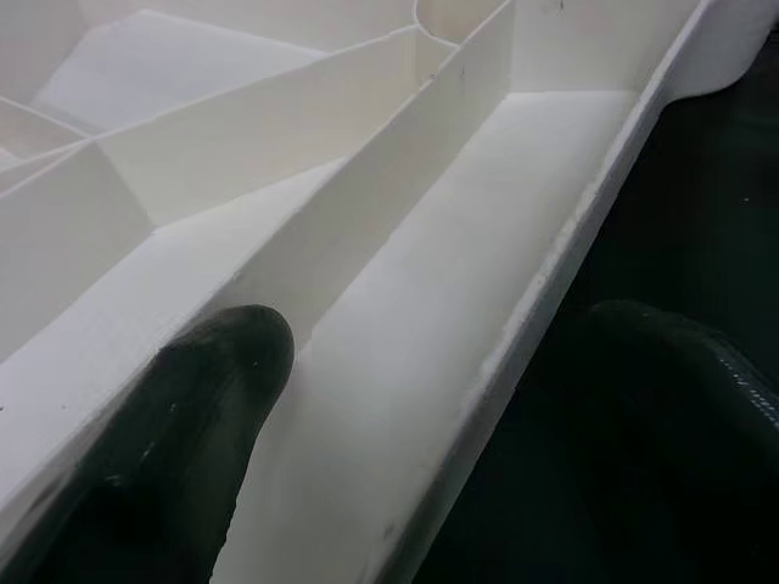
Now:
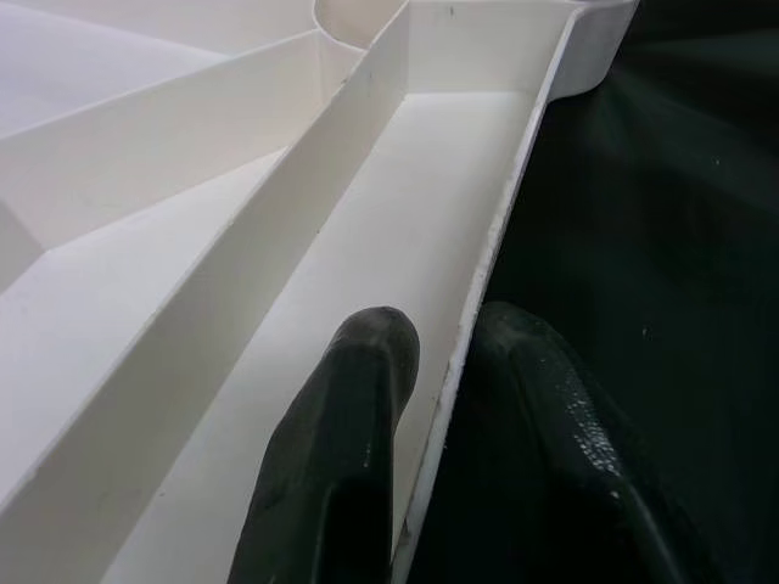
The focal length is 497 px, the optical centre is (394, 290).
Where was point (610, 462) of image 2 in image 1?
on the gripper
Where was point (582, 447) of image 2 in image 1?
on the gripper
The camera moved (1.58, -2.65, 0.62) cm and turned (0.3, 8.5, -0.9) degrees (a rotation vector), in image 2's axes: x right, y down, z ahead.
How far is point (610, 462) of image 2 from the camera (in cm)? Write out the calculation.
Same point in image 1: it moves with the camera, so can't triangulate
Depth ≈ 5.8 cm
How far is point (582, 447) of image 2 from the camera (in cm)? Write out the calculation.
Same point in image 1: it moves with the camera, so can't triangulate
Depth ≈ 6.0 cm
